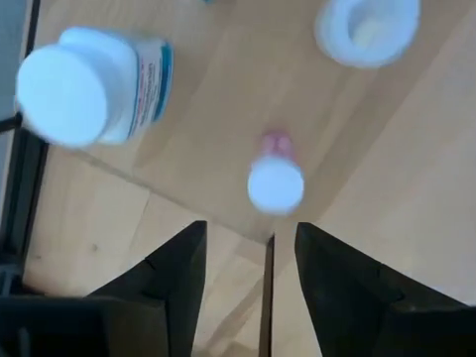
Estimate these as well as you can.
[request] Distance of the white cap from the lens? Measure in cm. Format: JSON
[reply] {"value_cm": 14.8}
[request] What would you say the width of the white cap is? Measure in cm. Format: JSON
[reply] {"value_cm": 2.6}
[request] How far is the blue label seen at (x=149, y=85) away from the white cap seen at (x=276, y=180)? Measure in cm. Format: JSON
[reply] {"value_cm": 8.1}
